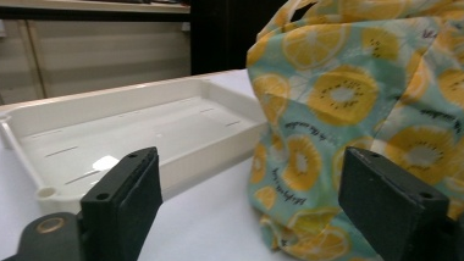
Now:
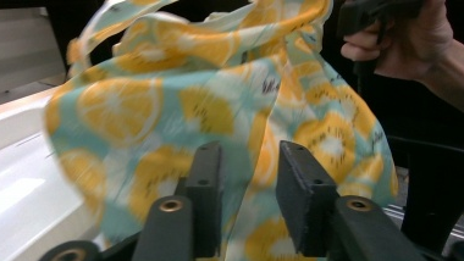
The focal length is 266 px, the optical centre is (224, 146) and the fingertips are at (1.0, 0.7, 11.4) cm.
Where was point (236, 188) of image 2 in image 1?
[389, 99]
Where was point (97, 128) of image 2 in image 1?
[291, 57]
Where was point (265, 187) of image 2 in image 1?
[412, 101]
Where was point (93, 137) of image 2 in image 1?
[285, 63]
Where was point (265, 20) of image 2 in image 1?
out of view
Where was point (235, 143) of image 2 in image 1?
[396, 66]
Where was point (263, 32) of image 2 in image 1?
[427, 1]
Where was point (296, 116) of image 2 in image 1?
[445, 61]
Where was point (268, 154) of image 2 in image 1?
[420, 77]
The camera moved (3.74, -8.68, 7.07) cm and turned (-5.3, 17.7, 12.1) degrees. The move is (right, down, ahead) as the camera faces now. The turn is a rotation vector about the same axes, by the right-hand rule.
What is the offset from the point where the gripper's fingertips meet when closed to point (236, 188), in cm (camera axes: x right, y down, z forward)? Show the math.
Match in image 1: (389, 99)
Lens distortion: small
Corrected for the turn = (389, 99) rotated by (5.3, -17.7, -12.1) degrees = (280, 58)
Shift in y = 58 − 188 = -130 px
Pixels from centre = 58 − 146 = -88 px
Depth = (focal length × move down − pixels from centre × move ahead) ÷ shift = (266 × (-8.68) − (-88) × 7.07) ÷ (-130) = (-2308.88 − (-622.16)) ÷ (-130) = -1686.72 ÷ (-130) = 13.0 cm
Right of the camera = (x − centre x) × depth ÷ focal length = (236 − 224) × 13.0 ÷ 266 = 0.6 cm
Down from the camera = (y − centre y) × depth ÷ focal length = (188 − 146) × 13.0 ÷ 266 = 2.1 cm
From the fingertips = (right, down, depth) − fingertips = (0.6, 2.1, 13.0) − (1.0, 0.7, 11.4) = (-0.4, 1.4, 1.6) cm
Between the fingers? maybe
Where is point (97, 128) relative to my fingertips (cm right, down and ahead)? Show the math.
Match in image 1: (291, 57)
Lens distortion: small
Corrected for the turn = (291, 57) rotated by (5.3, -17.7, -12.1) degrees = (186, 27)
Shift in y = 27 − 128 = -101 px
Pixels from centre = 27 − 146 = -119 px
Depth = (focal length × move down − pixels from centre × move ahead) ÷ shift = (266 × (-8.68) − (-119) × 7.07) ÷ (-101) = (-2308.88 − (-841.33)) ÷ (-101) = -1467.55 ÷ (-101) = 14.5 cm
Right of the camera = (x − centre x) × depth ÷ focal length = (97 − 224) × 14.5 ÷ 266 = -6.9 cm
Down from the camera = (y − centre y) × depth ÷ focal length = (128 − 146) × 14.5 ÷ 266 = -1.0 cm
From the fingertips = (right, down, depth) − fingertips = (-6.9, -1.0, 14.5) − (1.0, 0.7, 11.4) = (-7.9, -1.7, 3.1) cm
Between the fingers? no
